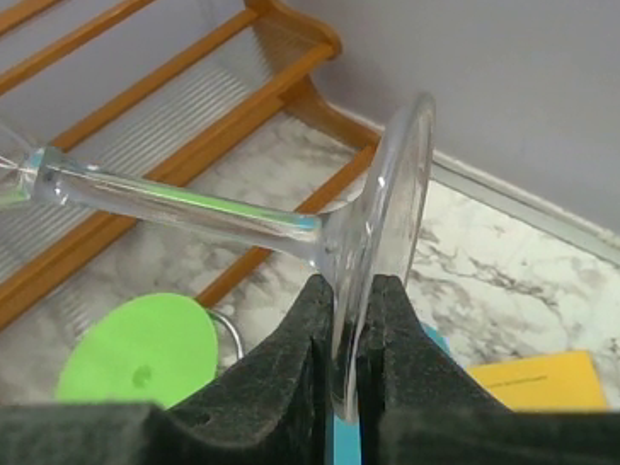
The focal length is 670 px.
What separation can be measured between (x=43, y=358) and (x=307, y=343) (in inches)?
27.54

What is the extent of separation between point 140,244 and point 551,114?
483 millimetres

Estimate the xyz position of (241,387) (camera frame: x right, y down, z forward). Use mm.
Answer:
(-9, 20, 87)

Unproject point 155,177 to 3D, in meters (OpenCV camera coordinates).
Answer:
(-0.141, -0.051, 0.638)

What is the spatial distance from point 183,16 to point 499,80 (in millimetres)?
496

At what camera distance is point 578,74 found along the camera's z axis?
576 millimetres

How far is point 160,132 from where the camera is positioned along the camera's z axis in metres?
0.871

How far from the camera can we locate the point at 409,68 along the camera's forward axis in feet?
2.408

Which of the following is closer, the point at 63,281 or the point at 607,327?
the point at 607,327

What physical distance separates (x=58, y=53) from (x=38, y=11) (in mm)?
86

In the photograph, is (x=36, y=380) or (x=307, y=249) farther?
(x=36, y=380)

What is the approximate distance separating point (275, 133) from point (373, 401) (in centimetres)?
81.4

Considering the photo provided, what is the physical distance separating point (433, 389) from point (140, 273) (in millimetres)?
725

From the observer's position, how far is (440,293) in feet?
2.217

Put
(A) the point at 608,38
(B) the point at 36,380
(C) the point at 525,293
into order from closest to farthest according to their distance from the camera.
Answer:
(A) the point at 608,38, (C) the point at 525,293, (B) the point at 36,380

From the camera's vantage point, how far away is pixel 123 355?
299 mm

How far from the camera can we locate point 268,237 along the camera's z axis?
148 mm

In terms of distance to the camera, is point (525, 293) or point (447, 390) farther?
point (525, 293)

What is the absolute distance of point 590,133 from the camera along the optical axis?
24.14 inches

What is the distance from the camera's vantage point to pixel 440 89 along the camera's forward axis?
28.48 inches

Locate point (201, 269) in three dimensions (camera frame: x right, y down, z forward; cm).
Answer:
(-11.8, 4.1, 76.3)

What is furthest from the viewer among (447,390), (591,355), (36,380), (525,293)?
(36,380)

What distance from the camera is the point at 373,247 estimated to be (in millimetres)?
135
